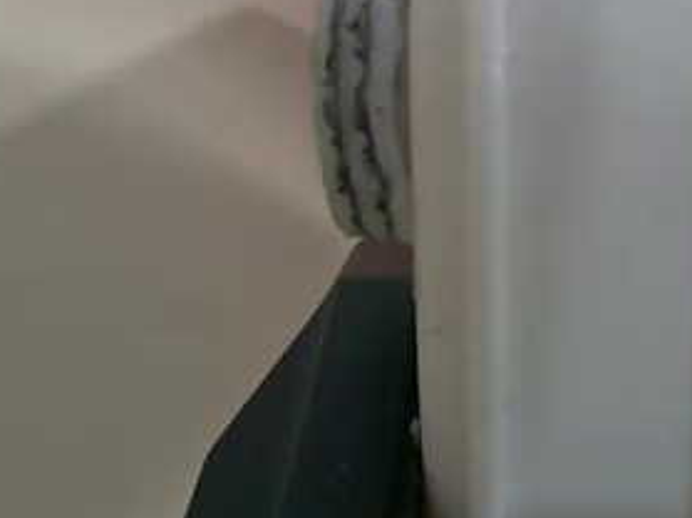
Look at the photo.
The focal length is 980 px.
does the surface at [363, 13] sit further than 5.2 in away from the lens
True or false? false
Based on this photo, what's the distance between the surface at [333, 53] and the surface at [393, 152] (inches)? 0.4
How far is the surface at [393, 152] from where the picture was taken (inches)? 2.8
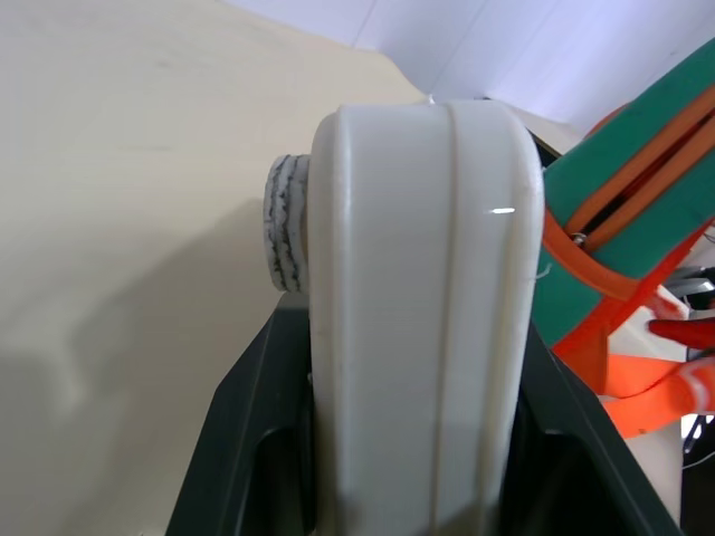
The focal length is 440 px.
does the surface at [311, 173] sit further than 1 in away from the lens
True or false? true
Based on this photo, what's the distance between the surface at [285, 284] and the surface at [517, 386] (inches)? 1.5
How far is the surface at [517, 386] from where the picture was taken (inches)? 2.4
